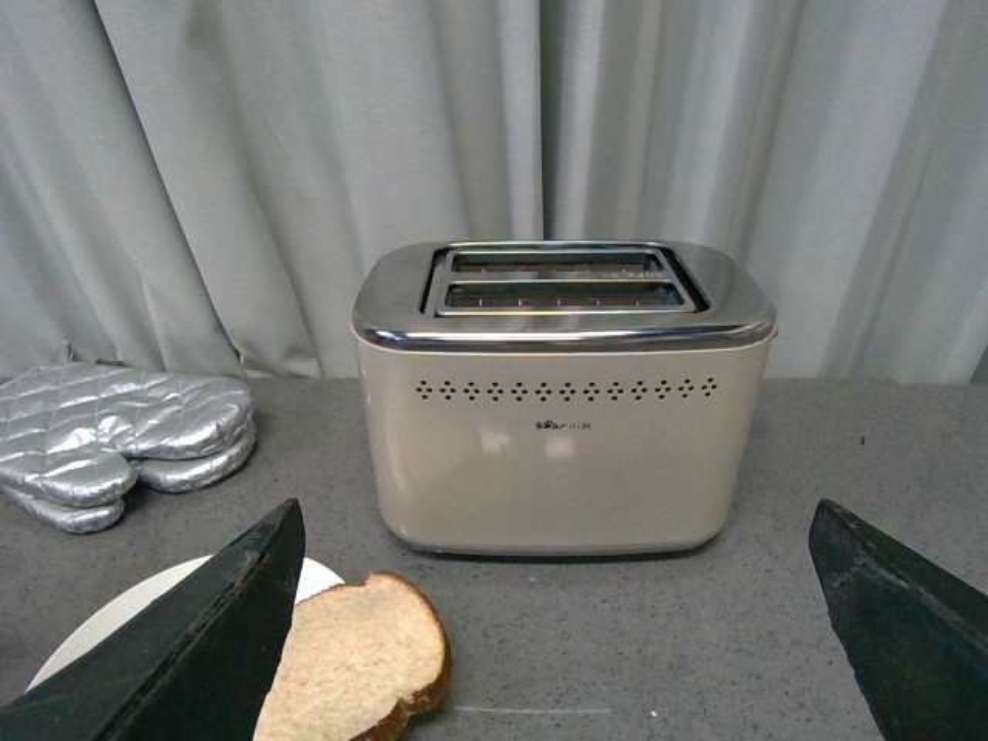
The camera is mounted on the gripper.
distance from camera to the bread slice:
330 mm.
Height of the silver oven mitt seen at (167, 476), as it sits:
23 mm.
